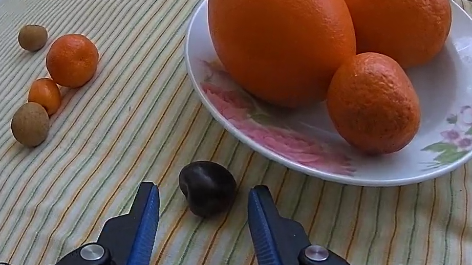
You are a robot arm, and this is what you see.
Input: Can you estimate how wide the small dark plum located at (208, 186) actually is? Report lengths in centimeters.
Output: 2.1 cm.
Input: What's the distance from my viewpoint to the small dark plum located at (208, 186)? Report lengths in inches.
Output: 5.0 in.
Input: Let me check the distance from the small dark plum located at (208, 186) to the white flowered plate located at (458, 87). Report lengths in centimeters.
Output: 13.8 cm.
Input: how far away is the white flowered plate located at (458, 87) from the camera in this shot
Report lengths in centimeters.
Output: 12.2 cm.
